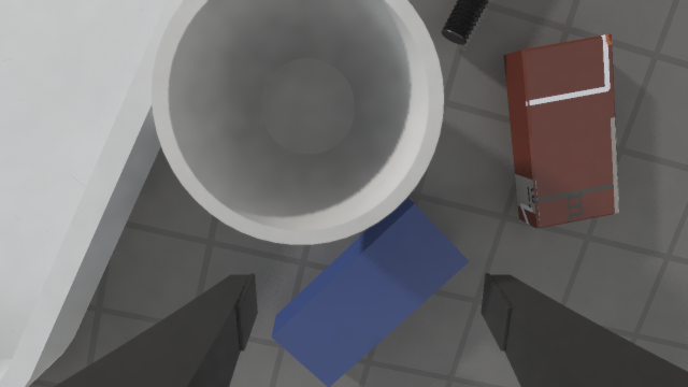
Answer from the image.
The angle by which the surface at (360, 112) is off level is 70 deg.
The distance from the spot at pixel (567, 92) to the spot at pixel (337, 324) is 116 millimeters.
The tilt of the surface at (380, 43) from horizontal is 85 deg.
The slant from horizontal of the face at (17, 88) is 0 deg.
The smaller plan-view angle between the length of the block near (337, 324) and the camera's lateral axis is 44 deg.
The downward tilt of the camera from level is 78 deg.
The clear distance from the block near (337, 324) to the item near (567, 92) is 28 millimeters.
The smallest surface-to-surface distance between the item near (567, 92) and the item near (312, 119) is 49 millimeters.
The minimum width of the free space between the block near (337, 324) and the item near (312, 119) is 24 millimeters.
